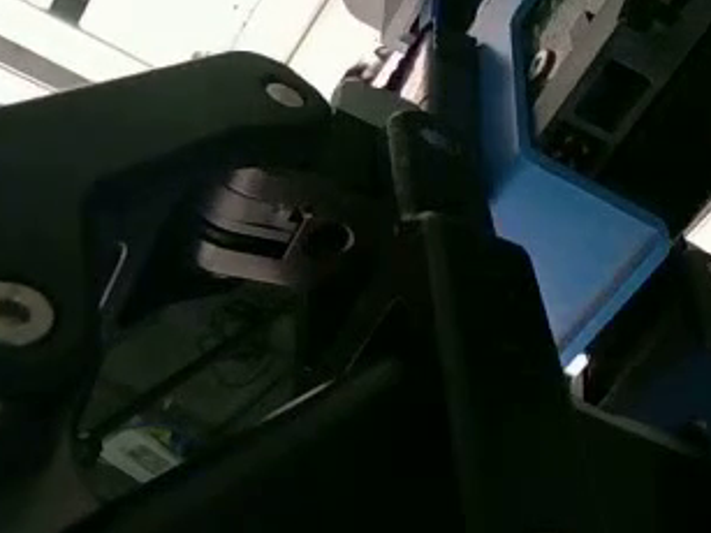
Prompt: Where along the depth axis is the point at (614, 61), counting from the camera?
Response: Estimated at 10.8 cm.

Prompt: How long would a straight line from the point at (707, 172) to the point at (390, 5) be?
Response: Estimated: 13.3 cm.

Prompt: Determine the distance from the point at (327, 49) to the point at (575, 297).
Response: Close to 16.5 cm.

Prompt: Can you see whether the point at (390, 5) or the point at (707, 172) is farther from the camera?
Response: That would be the point at (390, 5).

